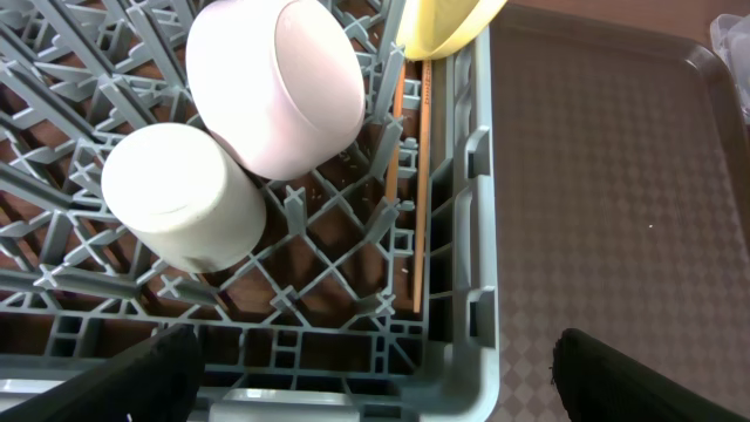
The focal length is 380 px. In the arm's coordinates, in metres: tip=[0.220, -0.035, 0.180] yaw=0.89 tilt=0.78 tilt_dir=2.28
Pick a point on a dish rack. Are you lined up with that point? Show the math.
Dish rack: pixel (316, 339)
Going straight down, the gripper lands at: (329, 338)
Error right in the picture ≈ -0.009 m
Error up in the picture ≈ -0.001 m
Picture right, in the arm's axes = (cos(yaw), sin(yaw)) = (cos(0.89), sin(0.89)) = (0.629, 0.777)
Picture up, in the arm's axes = (-sin(yaw), cos(yaw)) = (-0.777, 0.629)
Move = error right · picture right + error up · picture up = -0.009 · (0.629, 0.777) + (-0.001) · (-0.777, 0.629) = (-0.005, -0.008) m
New position = tip + move = (0.220, -0.035) + (-0.005, -0.008) = (0.215, -0.043) m
Length of the move = √((-0.005)² + (-0.008)²) = 0.009 m
Lined up (within 0.02 m)? 0.009 < 0.02, so yes
